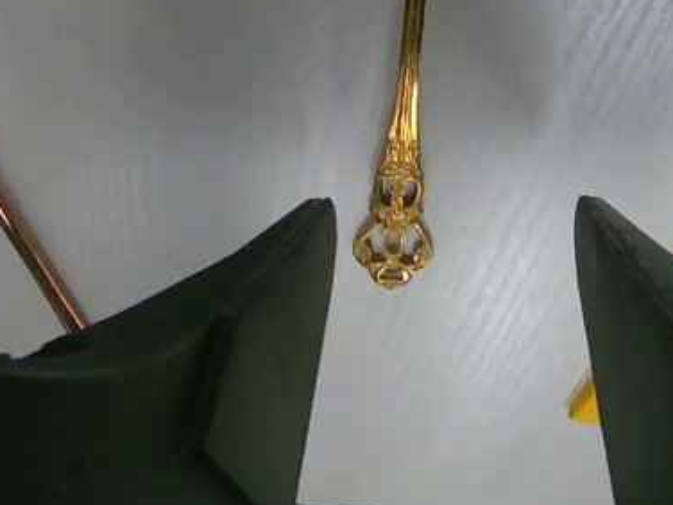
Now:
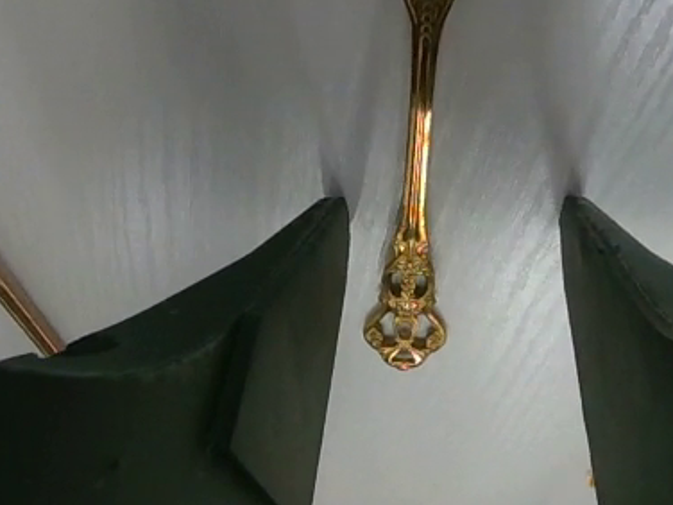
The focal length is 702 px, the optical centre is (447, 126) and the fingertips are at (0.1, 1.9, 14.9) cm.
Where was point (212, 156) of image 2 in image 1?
[211, 68]
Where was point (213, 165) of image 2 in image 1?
[212, 77]
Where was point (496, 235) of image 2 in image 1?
[483, 138]
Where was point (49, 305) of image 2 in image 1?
[51, 237]
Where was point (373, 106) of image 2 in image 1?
[369, 3]
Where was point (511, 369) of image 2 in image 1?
[496, 288]
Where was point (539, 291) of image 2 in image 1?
[522, 200]
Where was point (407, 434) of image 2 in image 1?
[393, 363]
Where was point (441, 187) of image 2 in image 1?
[431, 87]
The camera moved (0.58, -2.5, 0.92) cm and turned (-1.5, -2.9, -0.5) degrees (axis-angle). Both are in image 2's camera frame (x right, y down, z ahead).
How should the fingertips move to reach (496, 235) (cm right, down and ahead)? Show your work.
Same point in image 1: (483, 138)
Lens distortion: small
Without the rotation = (483, 138) rotated by (1.5, 2.9, 0.5) degrees = (519, 120)
Disparity in y = 120 - 235 = -115 px
Pixels from centre = 120 - 126 = -6 px
Depth = (focal length * move down - pixels from centre * move ahead) / disparity = (702 * (-2.5) - (-6) * 0.92) / (-115) = (-1755 - (-5.52)) / (-115) = -1749.48 / (-115) = 15.2 cm
Right of the camera = (x - centre x) * depth / focal length = (496 - 447) * 15.2 / 702 = 1.1 cm
Down from the camera = (y - centre y) * depth / focal length = (235 - 126) * 15.2 / 702 = 2.4 cm
Offset = (right, down, depth) - fingertips = (1.1, 2.4, 15.2) - (0.1, 1.9, 14.9) = (1.0, 0.5, 0.3) cm
Between the fingers? yes
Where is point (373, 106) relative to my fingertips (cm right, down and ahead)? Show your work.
Same point in image 1: (369, 3)
Lens distortion: small
Without the rotation = (369, 3) rotated by (1.5, 2.9, 0.5) degrees = (406, -16)
Disparity in y = -16 - 106 = -122 px
Pixels from centre = -16 - 126 = -142 px
Depth = (focal length * move down - pixels from centre * move ahead) / disparity = (702 * (-2.5) - (-142) * 0.92) / (-122) = (-1755 - (-130.64)) / (-122) = -1624.36 / (-122) = 13.3 cm
Right of the camera = (x - centre x) * depth / focal length = (373 - 447) * 13.3 / 702 = -1.4 cm
Down from the camera = (y - centre y) * depth / focal length = (106 - 126) * 13.3 / 702 = -0.4 cm
Offset = (right, down, depth) - fingertips = (-1.4, -0.4, 13.3) - (0.1, 1.9, 14.9) = (-1.5, -2.3, -1.6) cm
Between the fingers? no
